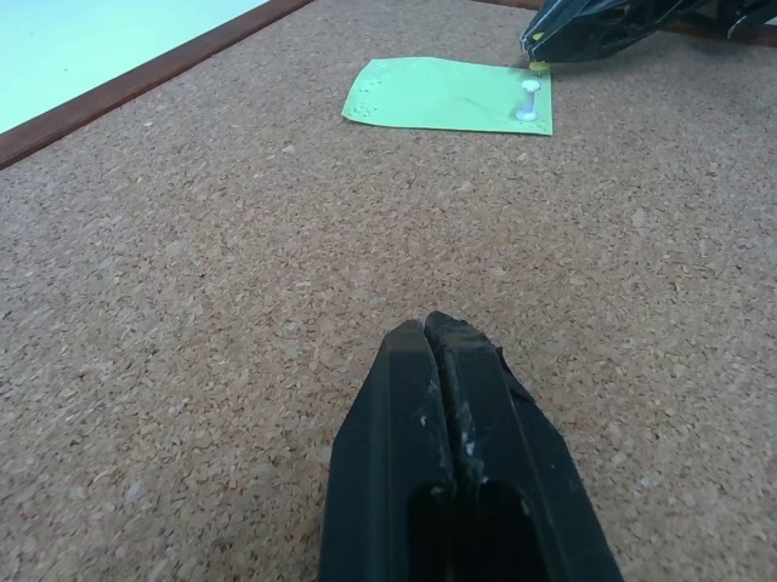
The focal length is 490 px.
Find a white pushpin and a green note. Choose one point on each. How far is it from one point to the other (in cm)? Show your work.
White pushpin: at (527, 114), depth: about 16.8 cm
Green note: at (410, 91), depth: about 18.3 cm
Offset in the image plane: about 4.3 cm
Depth offset = 18.3 - 16.8 = 1.5 cm
Straight-line distance = sqrt(offset in the image plane^2 + depth offset^2) = sqrt(4.3^2 + 1.5^2) = 4.6 cm
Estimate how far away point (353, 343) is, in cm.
11.1
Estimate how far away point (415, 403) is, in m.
0.067
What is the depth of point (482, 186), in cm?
14.6
